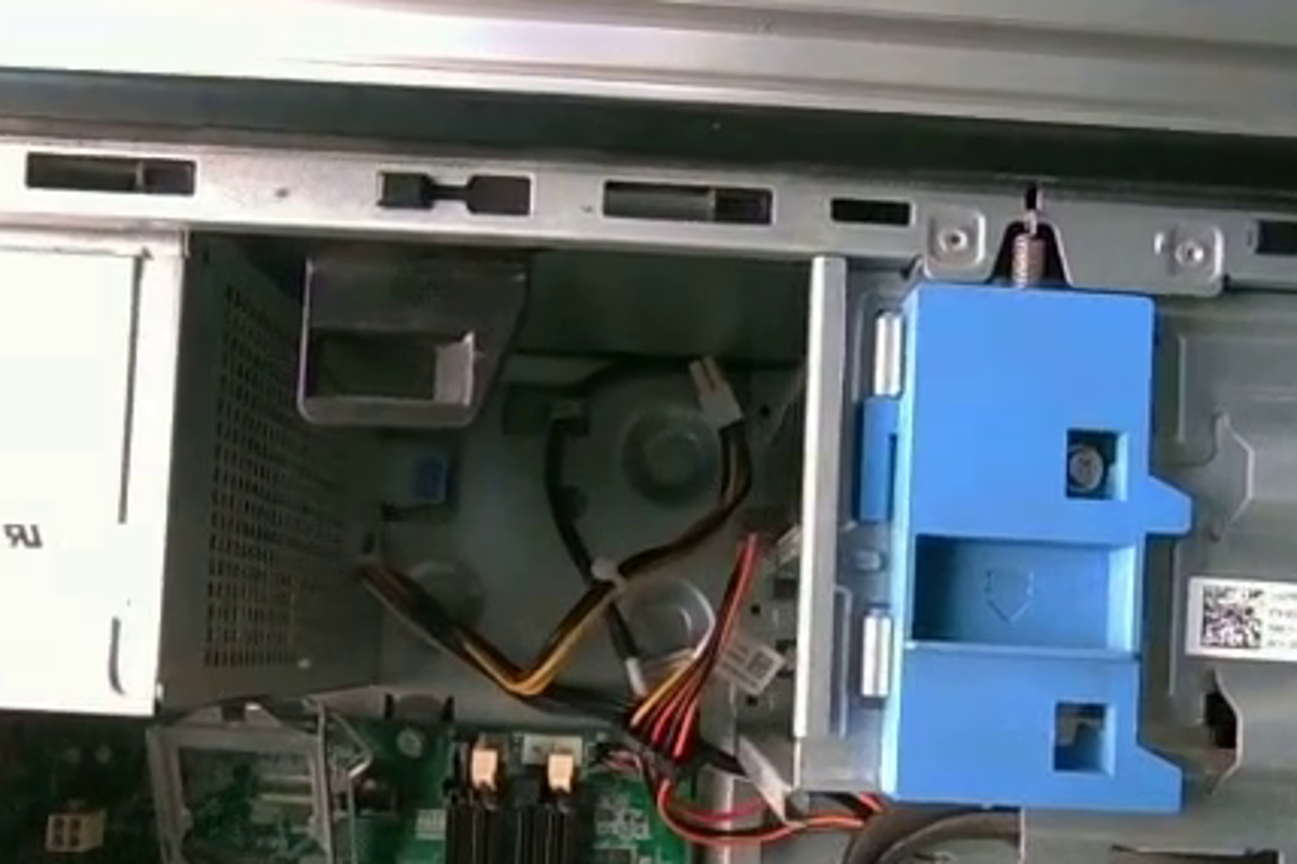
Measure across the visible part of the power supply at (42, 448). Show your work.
Real size ≈ 7.8 cm
Endpoints: (42, 234), (42, 707)
Size in the image = 707 - 234 = 473 px
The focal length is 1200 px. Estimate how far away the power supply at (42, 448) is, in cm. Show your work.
Distance from the camera = focal length * real size / size in the image = 1200 * 7.8 / 473 = 19.8 cm
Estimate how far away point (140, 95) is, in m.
0.185
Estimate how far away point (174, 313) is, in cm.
19.7
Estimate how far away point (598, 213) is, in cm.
19.0
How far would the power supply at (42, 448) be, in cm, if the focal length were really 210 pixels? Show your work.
Distance from the camera = focal length * real size / size in the image = 210 * 7.8 / 473 = 3.5 cm
